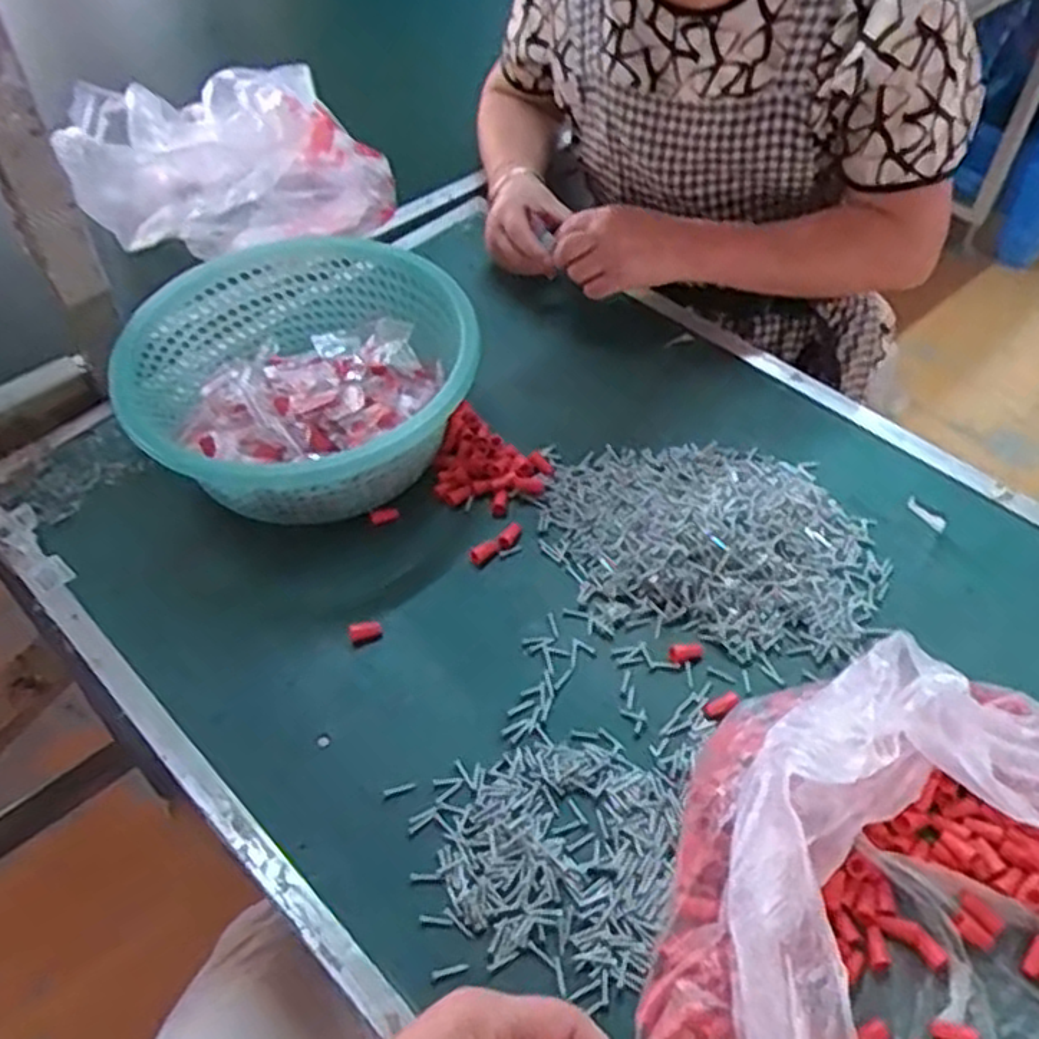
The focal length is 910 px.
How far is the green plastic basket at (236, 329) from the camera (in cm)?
74.4
